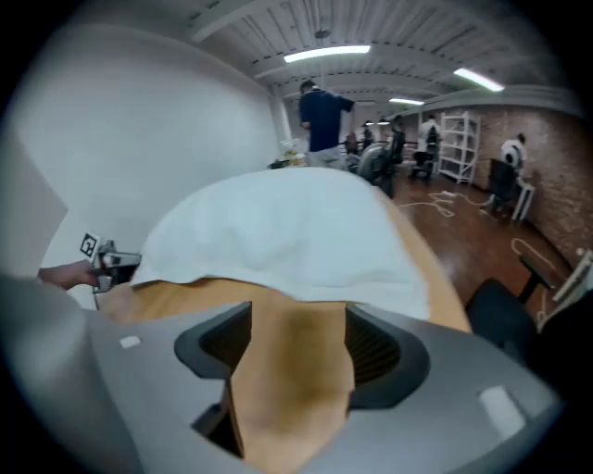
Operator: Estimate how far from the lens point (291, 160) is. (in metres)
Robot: About 1.957 m from the camera.
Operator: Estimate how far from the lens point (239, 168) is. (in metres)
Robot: About 1.997 m from the camera.
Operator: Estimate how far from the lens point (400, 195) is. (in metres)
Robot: About 2.230 m from the camera.
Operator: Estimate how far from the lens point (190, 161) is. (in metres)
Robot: About 1.152 m from the camera.
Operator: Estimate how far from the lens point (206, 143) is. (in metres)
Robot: About 1.316 m from the camera.
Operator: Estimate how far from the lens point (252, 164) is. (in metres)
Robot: About 2.362 m from the camera.
